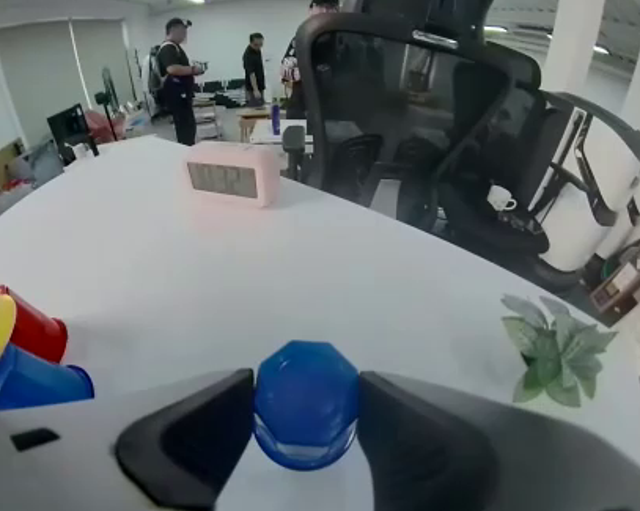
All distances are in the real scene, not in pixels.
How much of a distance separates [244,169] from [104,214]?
0.253m

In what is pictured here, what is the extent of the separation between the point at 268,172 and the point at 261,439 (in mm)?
276

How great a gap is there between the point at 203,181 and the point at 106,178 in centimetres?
30.3

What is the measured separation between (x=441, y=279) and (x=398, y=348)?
0.103 m

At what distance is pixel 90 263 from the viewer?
0.726 feet

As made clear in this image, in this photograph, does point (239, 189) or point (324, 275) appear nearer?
point (324, 275)

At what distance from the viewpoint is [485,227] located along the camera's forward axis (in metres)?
0.872

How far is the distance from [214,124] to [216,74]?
2.604 m

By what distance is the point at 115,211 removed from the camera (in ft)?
0.979

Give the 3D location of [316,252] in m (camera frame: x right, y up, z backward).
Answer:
(-0.003, 0.004, -0.262)

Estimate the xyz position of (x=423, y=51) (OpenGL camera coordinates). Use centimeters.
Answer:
(21.5, 41.2, -37.1)

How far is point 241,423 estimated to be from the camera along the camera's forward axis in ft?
0.261

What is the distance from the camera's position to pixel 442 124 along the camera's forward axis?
0.534 m

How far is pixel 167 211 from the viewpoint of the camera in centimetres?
30.1

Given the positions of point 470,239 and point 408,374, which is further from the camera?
point 470,239

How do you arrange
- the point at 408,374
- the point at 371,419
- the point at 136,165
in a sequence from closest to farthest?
the point at 371,419 < the point at 408,374 < the point at 136,165

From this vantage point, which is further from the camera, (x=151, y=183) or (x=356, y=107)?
(x=356, y=107)

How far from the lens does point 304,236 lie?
27.9cm

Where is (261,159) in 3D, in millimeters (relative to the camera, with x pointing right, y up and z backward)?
(-71, 119, -275)

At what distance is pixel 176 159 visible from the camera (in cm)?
43.7

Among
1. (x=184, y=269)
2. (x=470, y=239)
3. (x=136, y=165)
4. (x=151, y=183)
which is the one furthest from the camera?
(x=470, y=239)

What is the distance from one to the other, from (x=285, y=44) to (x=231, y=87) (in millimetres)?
1590

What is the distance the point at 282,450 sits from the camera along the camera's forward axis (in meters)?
0.079
